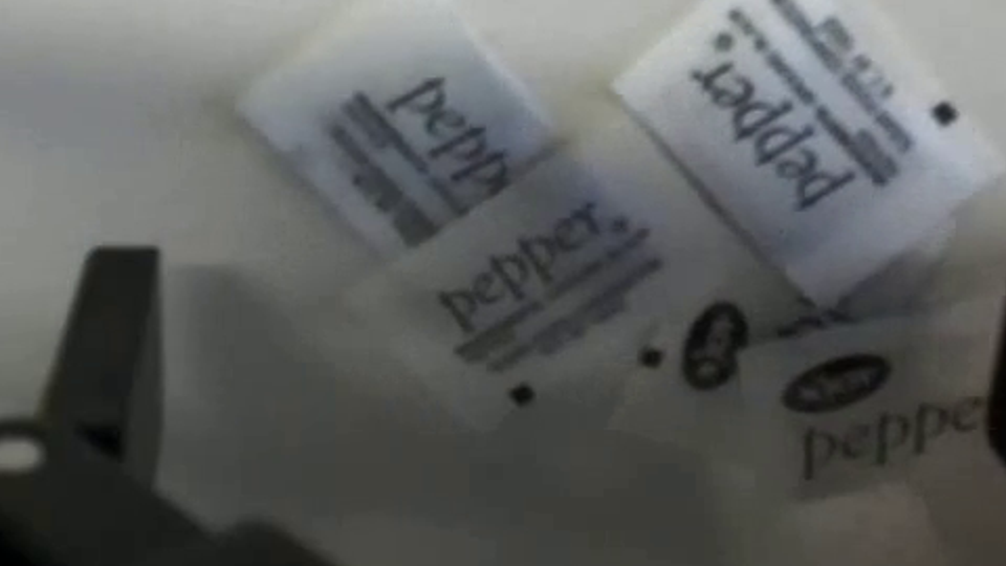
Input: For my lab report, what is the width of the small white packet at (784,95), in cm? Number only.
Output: 2.6
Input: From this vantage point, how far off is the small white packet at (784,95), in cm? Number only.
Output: 16.4
